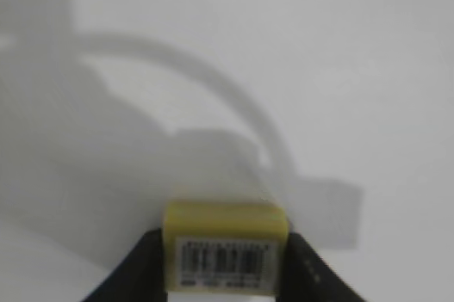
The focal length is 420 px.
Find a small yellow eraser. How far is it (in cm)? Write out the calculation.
Position in the image: (225, 245)
Edge pixels: (163, 245), (283, 250)
Span in the image = √((283 − 163)² + (250 − 245)²) = 120 px
True span ≈ 3.1 cm
Distance from the camera = focal length × true span ÷ span in the image = 420 × 3.1 ÷ 120 = 10.8 cm
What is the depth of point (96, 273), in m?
0.122
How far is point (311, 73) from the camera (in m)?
0.104
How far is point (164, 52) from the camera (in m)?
0.101
